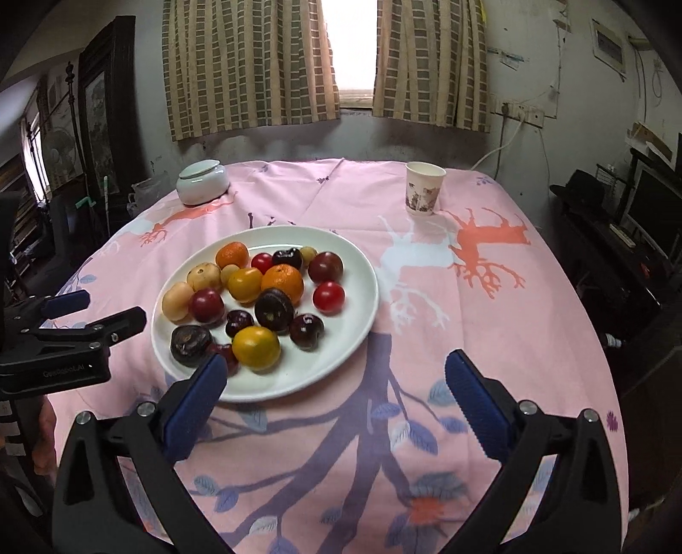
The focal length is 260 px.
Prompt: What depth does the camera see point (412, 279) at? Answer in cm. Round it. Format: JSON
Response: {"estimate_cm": 31}

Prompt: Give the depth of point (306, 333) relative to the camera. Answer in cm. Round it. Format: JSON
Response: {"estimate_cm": 23}

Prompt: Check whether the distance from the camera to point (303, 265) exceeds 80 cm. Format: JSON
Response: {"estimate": false}

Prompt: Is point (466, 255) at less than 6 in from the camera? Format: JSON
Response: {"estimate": false}

